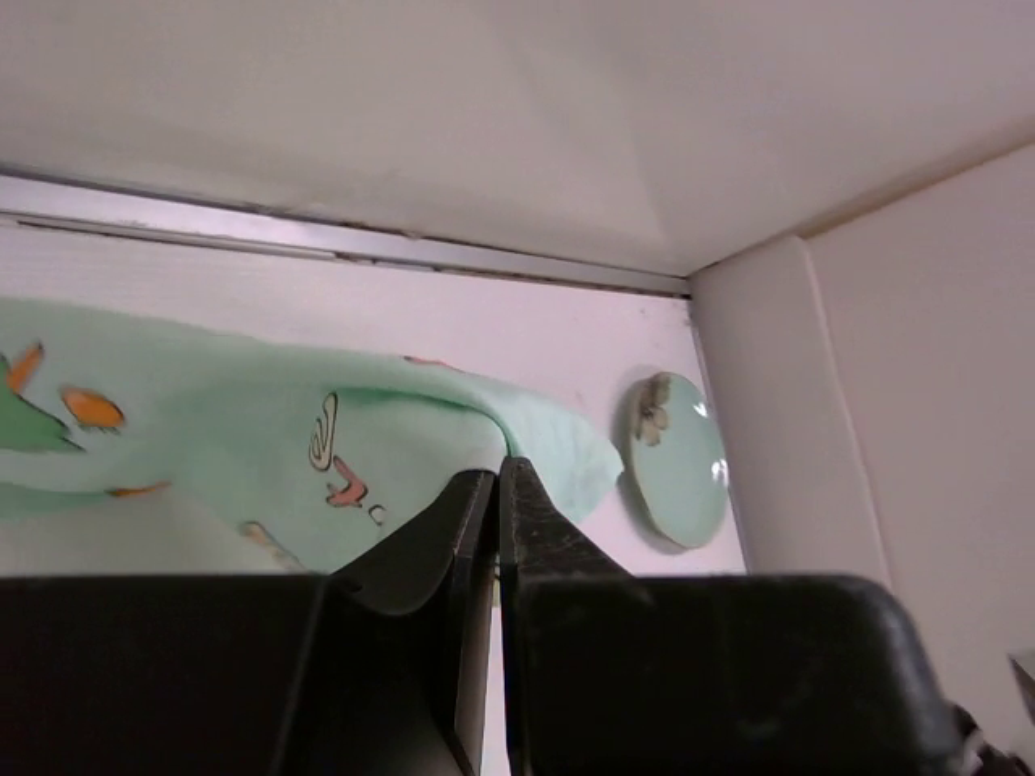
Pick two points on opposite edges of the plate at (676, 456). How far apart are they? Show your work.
Physical size ≈ 19.3 cm
Opposite edges: (678, 375), (678, 544)
Size in pixels = 544 − 375 = 169 px
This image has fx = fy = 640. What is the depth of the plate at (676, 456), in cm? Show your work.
Distance from the camera = focal length × physical size / size in pixels = 640 × 19.3 / 169 = 73.1 cm
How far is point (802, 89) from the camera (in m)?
0.43
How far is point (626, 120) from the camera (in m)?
0.42
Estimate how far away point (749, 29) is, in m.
0.35
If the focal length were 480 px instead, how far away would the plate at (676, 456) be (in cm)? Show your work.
Distance from the camera = focal length × physical size / size in pixels = 480 × 19.3 / 169 = 54.8 cm
